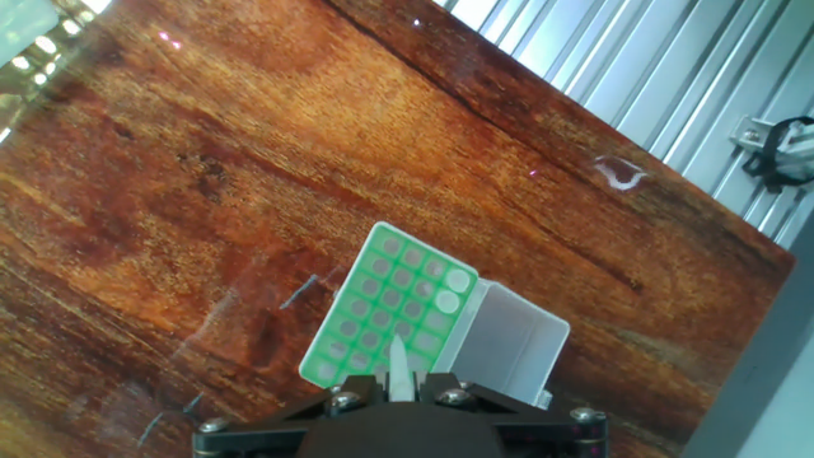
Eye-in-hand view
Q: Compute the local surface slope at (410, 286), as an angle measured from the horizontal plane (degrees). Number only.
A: 3
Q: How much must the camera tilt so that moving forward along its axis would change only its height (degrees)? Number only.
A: 5
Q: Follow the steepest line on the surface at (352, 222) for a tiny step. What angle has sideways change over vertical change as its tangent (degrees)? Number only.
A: 90
